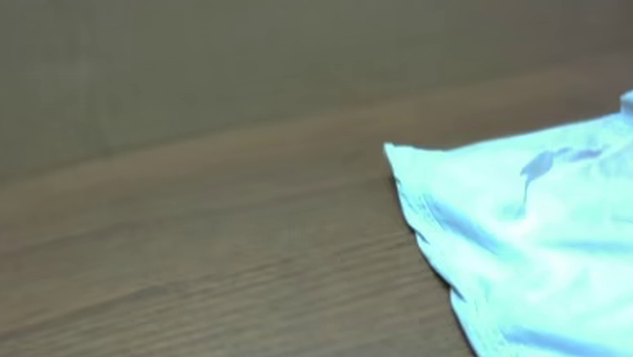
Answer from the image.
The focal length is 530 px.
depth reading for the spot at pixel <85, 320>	371 millimetres
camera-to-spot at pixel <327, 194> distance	484 millimetres
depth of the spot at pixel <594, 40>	680 millimetres
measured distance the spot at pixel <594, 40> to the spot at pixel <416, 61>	213 millimetres
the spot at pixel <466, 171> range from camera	451 millimetres
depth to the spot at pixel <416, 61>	639 millimetres
